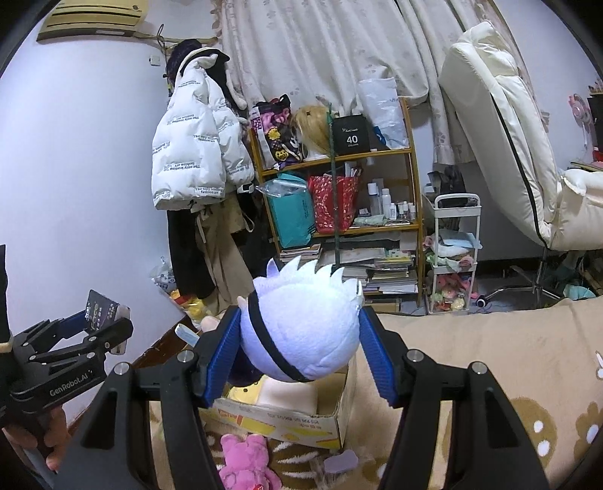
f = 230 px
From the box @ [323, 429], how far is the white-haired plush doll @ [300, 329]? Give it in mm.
~180mm
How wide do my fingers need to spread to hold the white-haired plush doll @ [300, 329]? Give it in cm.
~5.7cm
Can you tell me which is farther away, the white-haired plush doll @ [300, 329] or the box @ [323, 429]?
the box
